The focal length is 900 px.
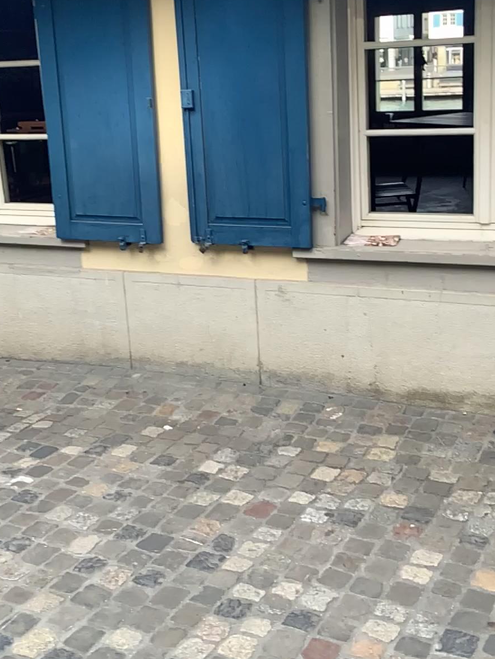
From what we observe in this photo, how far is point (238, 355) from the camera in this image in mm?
4121

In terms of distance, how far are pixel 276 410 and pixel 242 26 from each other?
1602 millimetres

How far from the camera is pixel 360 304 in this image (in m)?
3.80

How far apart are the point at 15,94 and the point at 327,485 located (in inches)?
103

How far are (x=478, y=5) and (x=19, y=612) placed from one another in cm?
274

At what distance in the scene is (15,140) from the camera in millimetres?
4575

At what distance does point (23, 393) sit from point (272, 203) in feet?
4.81

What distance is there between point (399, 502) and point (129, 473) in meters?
1.00

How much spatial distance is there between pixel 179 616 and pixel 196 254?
1862 millimetres

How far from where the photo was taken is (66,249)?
14.2 feet

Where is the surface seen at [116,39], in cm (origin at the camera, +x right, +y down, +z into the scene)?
(-58, -129, 389)

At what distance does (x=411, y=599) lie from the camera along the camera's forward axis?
8.34ft

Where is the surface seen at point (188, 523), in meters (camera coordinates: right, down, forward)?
(-0.19, 0.63, 3.00)

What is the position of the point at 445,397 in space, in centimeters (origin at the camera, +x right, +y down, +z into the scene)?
(83, 28, 375)

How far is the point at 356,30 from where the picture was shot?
3.59 m

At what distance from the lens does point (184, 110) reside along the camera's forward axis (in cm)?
383

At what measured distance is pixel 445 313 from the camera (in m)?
3.65

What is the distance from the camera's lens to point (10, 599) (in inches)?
104
